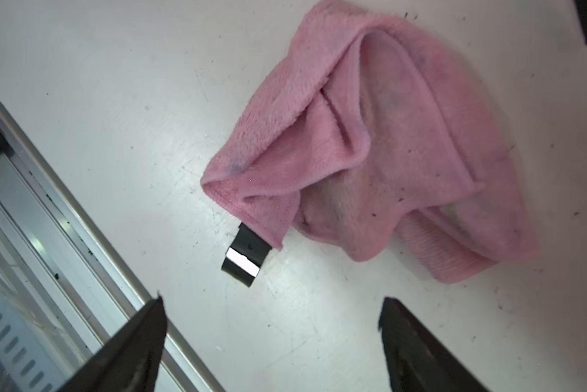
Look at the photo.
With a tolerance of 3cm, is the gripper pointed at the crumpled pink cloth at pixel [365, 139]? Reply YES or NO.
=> NO
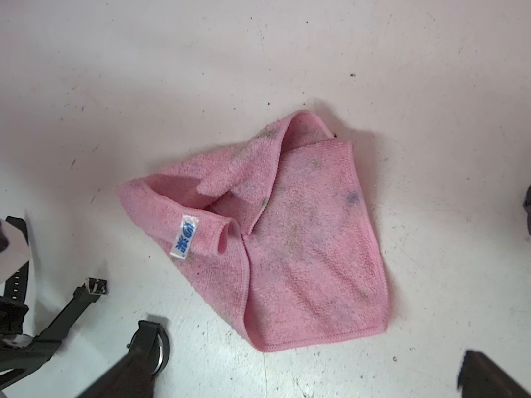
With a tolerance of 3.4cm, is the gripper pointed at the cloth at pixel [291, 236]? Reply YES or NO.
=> NO
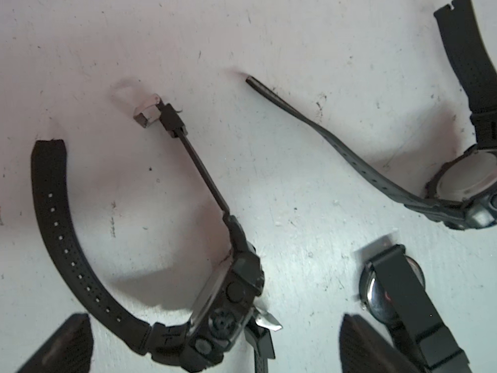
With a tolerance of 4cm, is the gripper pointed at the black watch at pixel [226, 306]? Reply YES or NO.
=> YES
